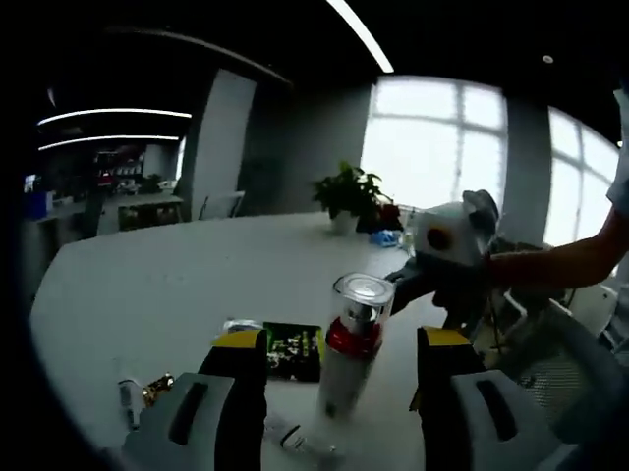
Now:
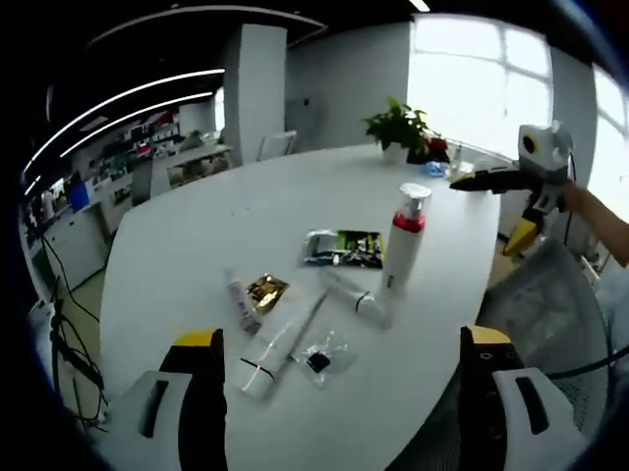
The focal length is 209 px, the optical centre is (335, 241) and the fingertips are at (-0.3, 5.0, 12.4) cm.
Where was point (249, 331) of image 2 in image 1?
out of view
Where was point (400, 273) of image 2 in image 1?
[344, 404]
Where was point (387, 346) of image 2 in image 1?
out of view
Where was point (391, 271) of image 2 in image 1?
[331, 397]
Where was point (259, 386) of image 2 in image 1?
out of view
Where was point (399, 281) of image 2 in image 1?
[342, 413]
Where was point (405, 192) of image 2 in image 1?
[348, 295]
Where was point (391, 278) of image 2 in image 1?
[332, 407]
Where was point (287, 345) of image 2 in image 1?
out of view
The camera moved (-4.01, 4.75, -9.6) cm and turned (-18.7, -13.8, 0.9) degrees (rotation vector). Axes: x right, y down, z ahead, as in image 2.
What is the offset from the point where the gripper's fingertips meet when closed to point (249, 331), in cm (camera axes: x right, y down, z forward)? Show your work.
Match in image 1: out of view, so can't triangulate
Depth by eye ≈ 23.6 cm
Right of the camera ≈ -11.2 cm
Down from the camera ≈ 11.6 cm
Offset = (right, down, depth) - fingertips = (-11.2, 11.6, 23.6) - (-0.3, 5.0, 12.4) = (-10.9, 6.6, 11.2) cm
Between the fingers? no
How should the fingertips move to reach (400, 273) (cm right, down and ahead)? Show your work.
Match in image 1: (344, 404)
Lens distortion: too large to triangulate
Depth by eye ≈ 27.0 cm
Right of the camera ≈ 8.8 cm
Down from the camera ≈ 4.2 cm
Offset = (right, down, depth) - fingertips = (8.8, 4.2, 27.0) - (-0.3, 5.0, 12.4) = (9.1, -0.8, 14.6) cm
Between the fingers? no
